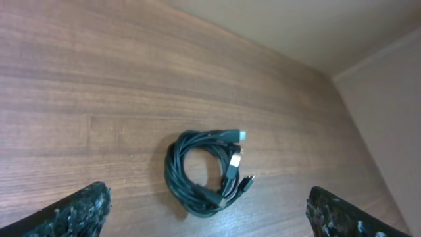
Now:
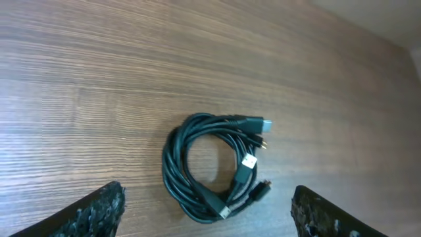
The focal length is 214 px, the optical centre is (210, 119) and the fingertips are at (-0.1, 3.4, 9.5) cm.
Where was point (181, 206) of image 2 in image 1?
[185, 206]
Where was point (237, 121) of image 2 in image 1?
[219, 134]
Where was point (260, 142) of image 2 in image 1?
[239, 149]
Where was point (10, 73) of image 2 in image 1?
[34, 106]
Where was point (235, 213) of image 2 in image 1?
[229, 204]
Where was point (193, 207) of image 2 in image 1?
[195, 205]
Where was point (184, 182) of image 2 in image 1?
[186, 185]
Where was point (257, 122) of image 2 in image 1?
[235, 133]
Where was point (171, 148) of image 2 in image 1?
[172, 159]
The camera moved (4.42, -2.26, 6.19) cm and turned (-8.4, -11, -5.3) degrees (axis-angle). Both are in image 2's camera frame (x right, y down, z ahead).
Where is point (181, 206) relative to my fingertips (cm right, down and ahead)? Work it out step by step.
Match in image 1: (185, 206)
Lens distortion: small
Corrected for the turn = (185, 206) rotated by (8.4, 11, 5.3) degrees = (220, 170)
Parallax in x = 220 − 181 = 39 px
Pixels from centre = 220 − 210 = 10 px
Depth = (focal length × move right − pixels from centre × move ahead) ÷ parallax = (214 × 4.42 − 10 × 6.19) ÷ 39 = (945.88 − 61.9) ÷ 39 = 883.98 ÷ 39 = 22.7 cm
Right of the camera = (x − centre x) × depth ÷ focal length = (181 − 210) × 22.7 ÷ 214 = -3.1 cm
Down from the camera = (y − centre y) × depth ÷ focal length = (206 − 119) × 22.7 ÷ 214 = 9.2 cm
Offset = (right, down, depth) − fingertips = (-3.1, 9.2, 22.7) − (-0.1, 3.4, 9.5) = (-3.0, 5.8, 13.2) cm
If I closed now, would that point be between the fingertips? no
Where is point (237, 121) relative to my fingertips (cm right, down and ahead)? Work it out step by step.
Match in image 1: (219, 134)
Lens distortion: small
Corrected for the turn = (219, 134) rotated by (8.4, 11, 5.3) degrees = (261, 105)
Parallax in x = 261 − 237 = 24 px
Pixels from centre = 261 − 210 = 51 px
Depth = (focal length × move right − pixels from centre × move ahead) ÷ parallax = (214 × 4.42 − 51 × 6.19) ÷ 24 = (945.88 − 315.69) ÷ 24 = 630.19 ÷ 24 = 26.3 cm
Right of the camera = (x − centre x) × depth ÷ focal length = (237 − 210) × 26.3 ÷ 214 = 3.3 cm
Down from the camera = (y − centre y) × depth ÷ focal length = (121 − 119) × 26.3 ÷ 214 = 0.2 cm
Offset = (right, down, depth) − fingertips = (3.3, 0.2, 26.3) − (-0.1, 3.4, 9.5) = (3.4, -3.2, 16.8) cm
If I closed now, would that point be between the fingertips? no
